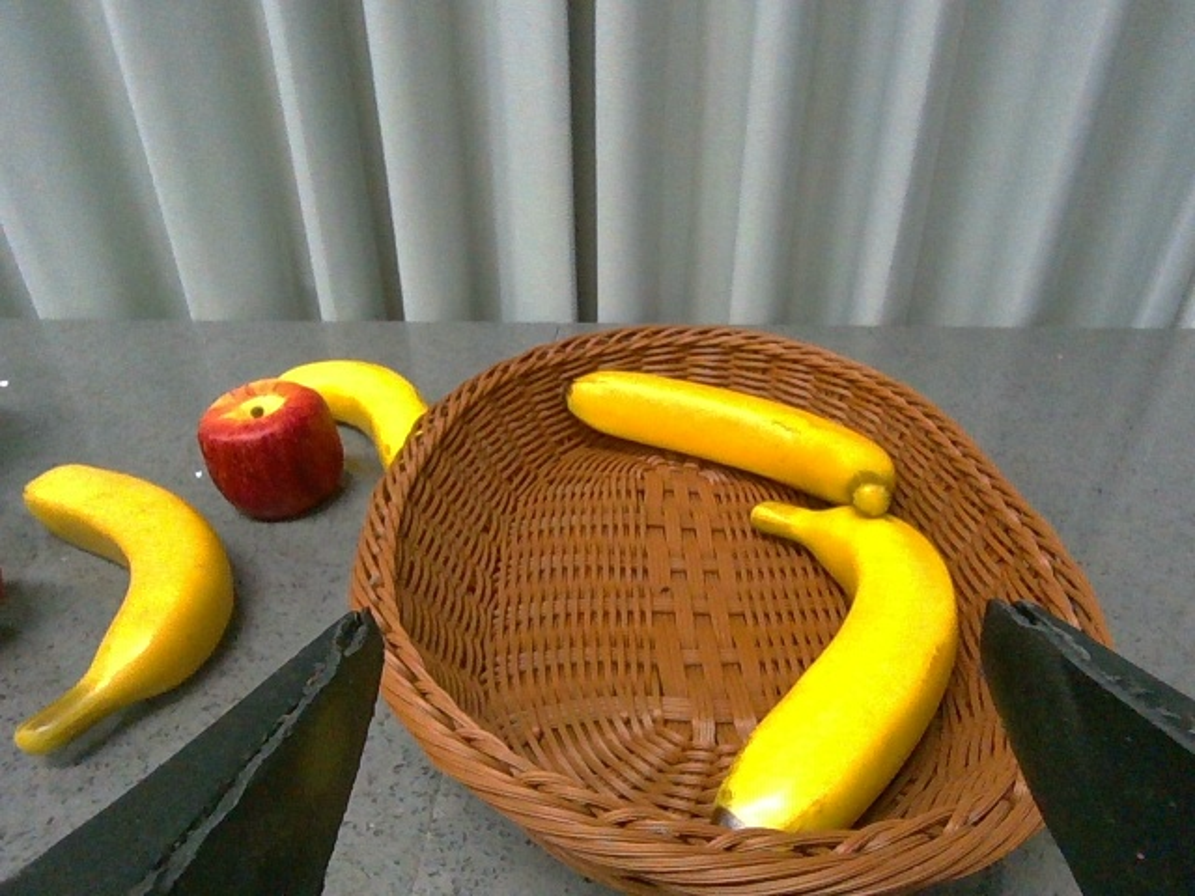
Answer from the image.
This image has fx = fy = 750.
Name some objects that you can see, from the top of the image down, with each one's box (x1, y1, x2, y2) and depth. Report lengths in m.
brown wicker basket: [351, 327, 1109, 896]; 0.306 m
yellow banana: [278, 360, 428, 467]; 0.442 m
yellow banana: [568, 371, 896, 515]; 0.350 m
red apple: [198, 379, 344, 521]; 0.371 m
yellow banana: [15, 465, 233, 754]; 0.292 m
yellow banana: [715, 502, 958, 833]; 0.220 m

